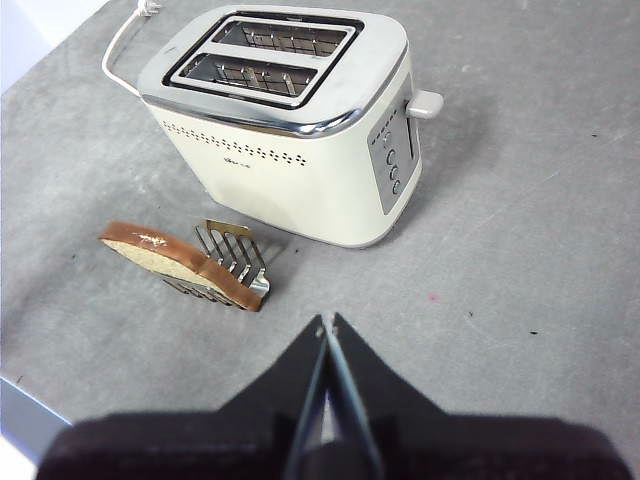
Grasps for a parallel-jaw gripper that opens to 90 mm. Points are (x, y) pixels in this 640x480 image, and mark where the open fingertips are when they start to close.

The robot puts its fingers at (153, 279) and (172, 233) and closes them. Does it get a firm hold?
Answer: Yes

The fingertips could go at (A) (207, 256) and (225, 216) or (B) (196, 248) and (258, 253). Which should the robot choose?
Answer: A

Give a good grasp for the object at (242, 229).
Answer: [[200, 230], [265, 247]]

